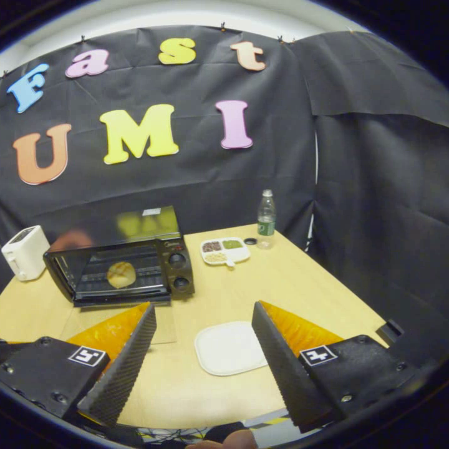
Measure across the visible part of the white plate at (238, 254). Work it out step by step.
True span: about 15.4 cm
Opposite edges: (201, 255), (248, 249)
Span in pixels = sqrt((248 - 201)^2 + (255 - 249)^2) = 47 px
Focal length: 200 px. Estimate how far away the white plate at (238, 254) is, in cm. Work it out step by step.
Distance = focal length * true span / span in pixels = 200 * 15.4 / 47 = 65.5 cm
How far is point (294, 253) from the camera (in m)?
0.613
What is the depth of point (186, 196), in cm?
92.5
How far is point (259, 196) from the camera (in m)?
0.977
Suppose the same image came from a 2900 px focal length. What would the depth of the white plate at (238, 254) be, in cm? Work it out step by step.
Distance = focal length * true span / span in pixels = 2900 * 15.4 / 47 = 950.2 cm
